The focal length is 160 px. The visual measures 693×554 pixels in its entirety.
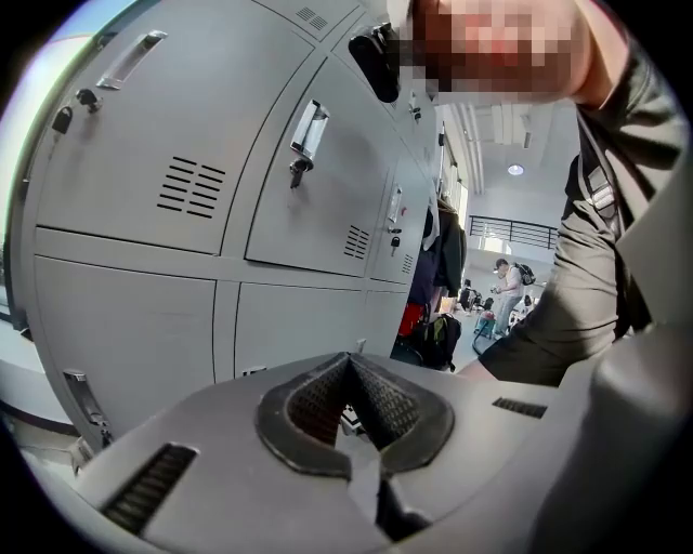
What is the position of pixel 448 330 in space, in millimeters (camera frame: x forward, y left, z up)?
(1363, -968, -524)

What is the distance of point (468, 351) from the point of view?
1827mm

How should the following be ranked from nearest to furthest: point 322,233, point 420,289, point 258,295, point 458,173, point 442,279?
point 258,295
point 322,233
point 420,289
point 442,279
point 458,173

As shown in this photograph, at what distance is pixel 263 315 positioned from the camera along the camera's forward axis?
22.6 cm

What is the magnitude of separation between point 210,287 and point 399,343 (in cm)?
134.6

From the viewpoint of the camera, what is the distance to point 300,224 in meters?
0.238

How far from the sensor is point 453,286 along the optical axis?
3.891 feet

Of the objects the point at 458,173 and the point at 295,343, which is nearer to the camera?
the point at 295,343

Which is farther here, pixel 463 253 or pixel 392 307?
pixel 463 253

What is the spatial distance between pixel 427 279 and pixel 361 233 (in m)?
0.789

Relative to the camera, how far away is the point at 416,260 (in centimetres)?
61.1

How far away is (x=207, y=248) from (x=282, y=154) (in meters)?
0.159

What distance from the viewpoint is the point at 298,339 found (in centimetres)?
28.3

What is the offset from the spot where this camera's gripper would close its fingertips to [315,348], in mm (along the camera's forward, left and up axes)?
(209, 72, -99)

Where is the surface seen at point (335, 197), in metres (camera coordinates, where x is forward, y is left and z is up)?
(0.273, 0.021, 0.139)

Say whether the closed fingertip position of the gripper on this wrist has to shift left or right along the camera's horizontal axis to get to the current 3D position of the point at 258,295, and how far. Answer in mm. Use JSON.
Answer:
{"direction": "left", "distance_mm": 134}

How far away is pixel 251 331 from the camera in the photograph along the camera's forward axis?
0.216 m

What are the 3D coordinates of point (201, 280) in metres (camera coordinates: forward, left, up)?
(0.159, 0.174, -0.006)

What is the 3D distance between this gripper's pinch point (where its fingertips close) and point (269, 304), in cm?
17.3

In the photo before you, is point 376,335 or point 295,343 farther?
point 376,335

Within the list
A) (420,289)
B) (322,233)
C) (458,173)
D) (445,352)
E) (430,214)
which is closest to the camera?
(322,233)

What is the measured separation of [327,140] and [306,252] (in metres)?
0.198

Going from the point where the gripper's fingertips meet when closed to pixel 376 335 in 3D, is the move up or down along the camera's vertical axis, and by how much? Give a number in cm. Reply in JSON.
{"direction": "down", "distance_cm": 14.3}

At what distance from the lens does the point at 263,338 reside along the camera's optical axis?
0.762ft

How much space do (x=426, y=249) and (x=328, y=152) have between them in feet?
3.829

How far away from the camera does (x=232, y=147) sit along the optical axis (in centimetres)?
14.5

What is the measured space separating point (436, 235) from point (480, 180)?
19.196 feet
